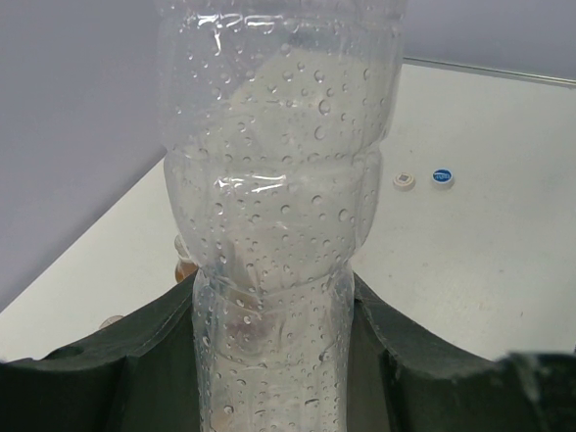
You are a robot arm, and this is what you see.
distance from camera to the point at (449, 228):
0.55 meters
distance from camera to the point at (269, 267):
0.10 meters
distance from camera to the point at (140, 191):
0.76 meters
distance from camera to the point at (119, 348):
0.08 meters
